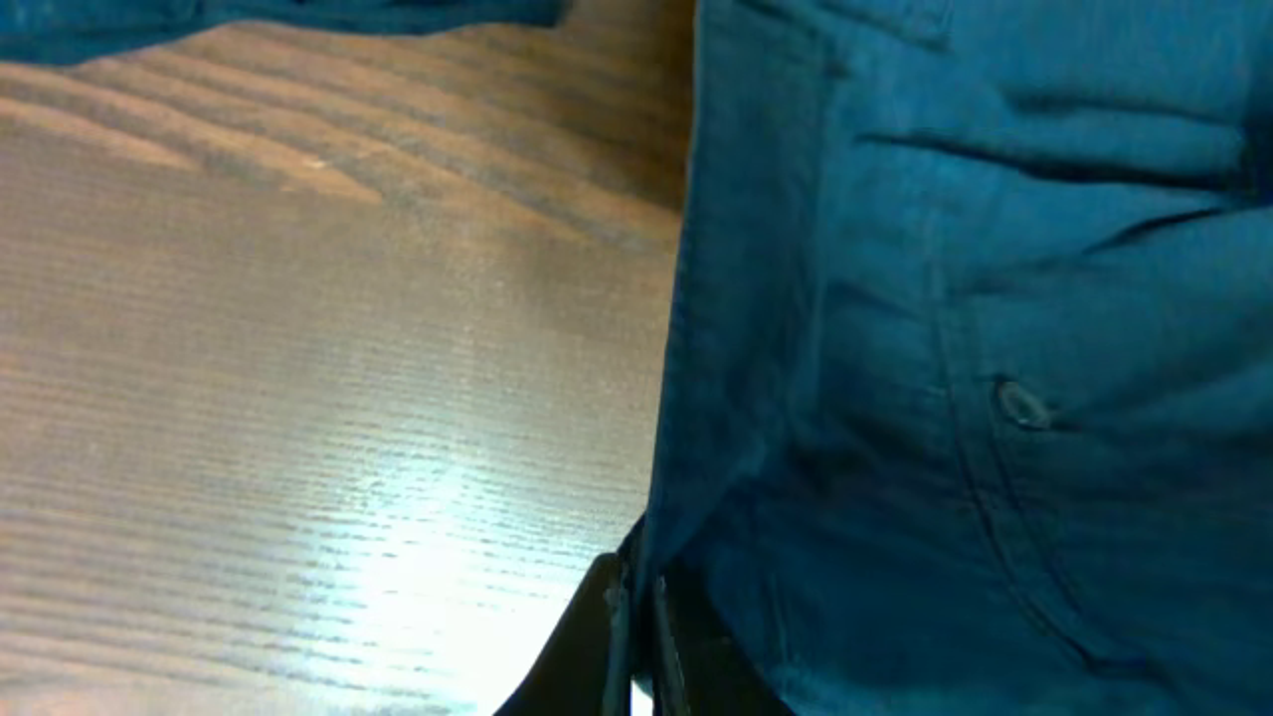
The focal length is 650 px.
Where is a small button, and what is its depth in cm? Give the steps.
Position in the image: (1023, 408)
Edge pixels: (997, 390), (1049, 427)
Size in pixels = sqrt((1049 - 997)^2 + (427 - 390)^2) = 64 px
Actual size ≈ 2.6 cm
Distance from the camera = focal length * actual size / size in pixels = 650 * 2.6 / 64 = 26.4 cm
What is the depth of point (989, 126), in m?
0.240
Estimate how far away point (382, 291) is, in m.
0.230
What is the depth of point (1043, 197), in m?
0.243
